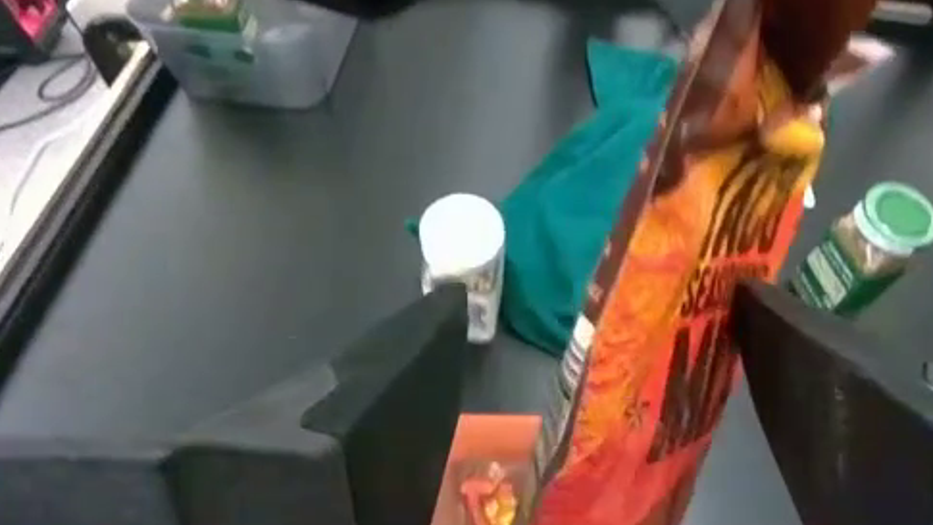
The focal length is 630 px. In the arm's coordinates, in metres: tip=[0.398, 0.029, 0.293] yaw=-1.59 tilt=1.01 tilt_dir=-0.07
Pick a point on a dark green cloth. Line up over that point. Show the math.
Dark green cloth: at (562, 208)
Spot straight below the gripper: (605, 306)
Gap right in the picture ≈ 0.019 m, ignoring height (the point only appears left of the landing spot because of the viewpoint)
Gap up in the picture ≈ 0.217 m
Picture right, in the arm's axes = (cos(yaw), sin(yaw)) = (cos(-1.59), sin(-1.59)) = (-0.019, -1.000)
Picture up, in the arm's axes = (-sin(yaw), cos(yaw)) = (1.000, -0.019)
Move = gap right × picture right + gap up × picture up = 0.019 × (-0.019, -1.000) + 0.217 × (1.000, -0.019) = (0.217, -0.023) m
New position = tip + move = (0.398, 0.029) + (0.217, -0.023) = (0.615, 0.006) m
Distance to move = √(0.217² + (-0.023)²) = 0.218 m
Already lined up (within 0.02 m)? 0.218 ≥ 0.02, so no
